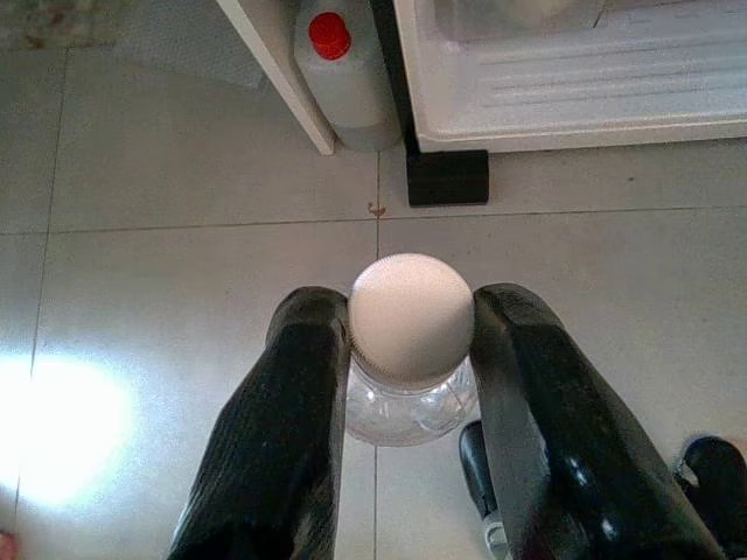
Camera-relative depth: does the white cap at (411,306) move closer or farther to get to the bottle?
=> farther
Does the white cap at (411,306) have a width above 5.3 centimetres? (yes/no)
=> no
Does the bottle need to move down or up in the image so that it reaches the white cap at (411,306)?
=> down
